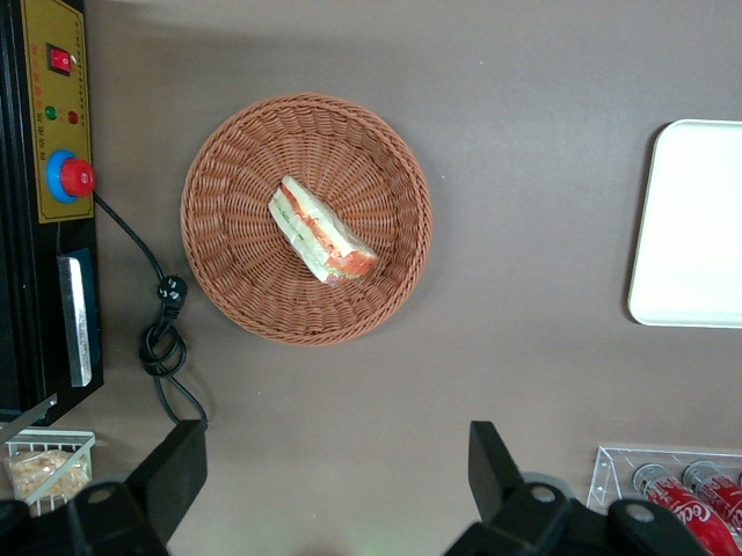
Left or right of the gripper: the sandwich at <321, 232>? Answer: The answer is left.
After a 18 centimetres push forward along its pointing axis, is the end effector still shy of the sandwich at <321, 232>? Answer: yep
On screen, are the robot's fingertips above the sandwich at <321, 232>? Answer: Nope.
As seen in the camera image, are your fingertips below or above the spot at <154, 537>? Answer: The fingertips appear above the spot at <154, 537> in the camera image.
